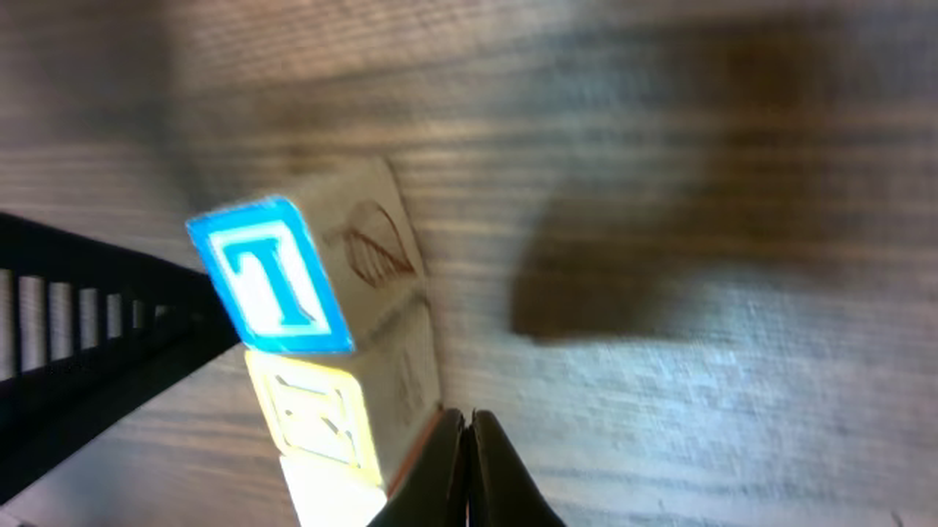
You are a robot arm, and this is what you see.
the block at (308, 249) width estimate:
4 centimetres.
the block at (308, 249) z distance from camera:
8 centimetres.
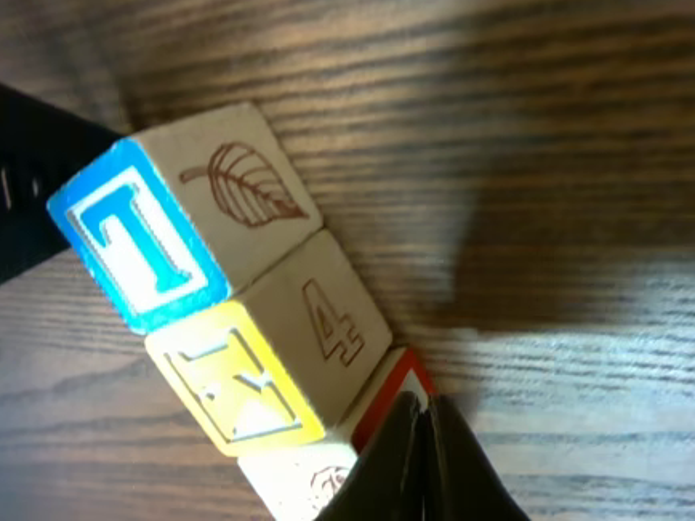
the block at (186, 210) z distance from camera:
8 centimetres.
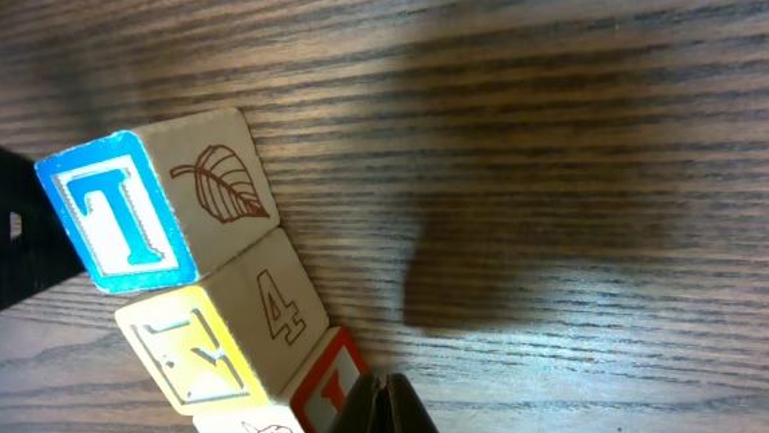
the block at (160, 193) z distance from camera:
8 centimetres.
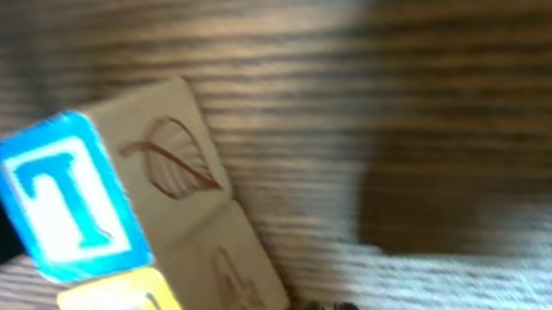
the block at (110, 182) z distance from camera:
9 centimetres.
